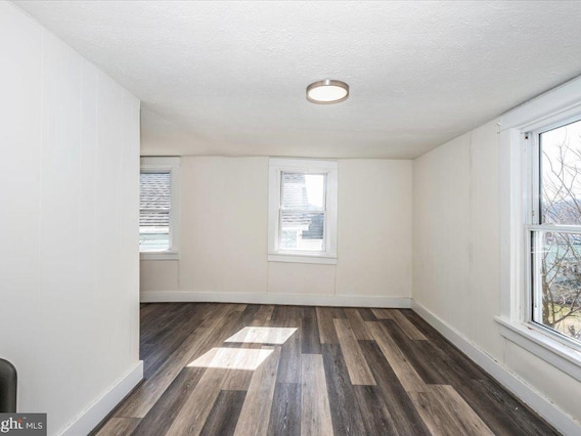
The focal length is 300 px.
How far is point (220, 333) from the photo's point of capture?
11.2ft

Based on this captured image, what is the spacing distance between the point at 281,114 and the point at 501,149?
6.08 ft

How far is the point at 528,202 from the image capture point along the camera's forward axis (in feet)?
7.37

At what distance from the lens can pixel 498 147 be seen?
2.45 m

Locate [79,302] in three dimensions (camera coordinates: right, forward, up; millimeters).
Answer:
(-1192, 1757, -478)

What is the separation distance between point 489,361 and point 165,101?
342cm

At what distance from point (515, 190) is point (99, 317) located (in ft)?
10.1

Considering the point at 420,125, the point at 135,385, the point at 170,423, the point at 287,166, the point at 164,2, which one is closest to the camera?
the point at 164,2

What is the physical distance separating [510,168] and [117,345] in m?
3.20

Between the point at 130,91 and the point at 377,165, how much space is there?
335 cm

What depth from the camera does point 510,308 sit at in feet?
7.50

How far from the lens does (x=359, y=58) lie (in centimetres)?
163

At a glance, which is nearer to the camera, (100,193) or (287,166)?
(100,193)

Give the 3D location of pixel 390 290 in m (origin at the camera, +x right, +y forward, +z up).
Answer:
(1.51, 4.46, -1.09)

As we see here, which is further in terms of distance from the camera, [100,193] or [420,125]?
[420,125]

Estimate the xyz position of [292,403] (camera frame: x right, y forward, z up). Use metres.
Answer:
(0.02, 2.10, -1.30)

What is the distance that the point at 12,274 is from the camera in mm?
1347

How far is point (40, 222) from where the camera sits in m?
1.49

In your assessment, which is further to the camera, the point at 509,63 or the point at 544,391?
the point at 544,391

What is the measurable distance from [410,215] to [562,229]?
2.53m

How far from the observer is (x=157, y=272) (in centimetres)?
463

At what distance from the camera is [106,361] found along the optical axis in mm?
2031

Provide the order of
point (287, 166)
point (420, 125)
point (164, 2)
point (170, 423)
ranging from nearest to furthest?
point (164, 2) < point (170, 423) < point (420, 125) < point (287, 166)
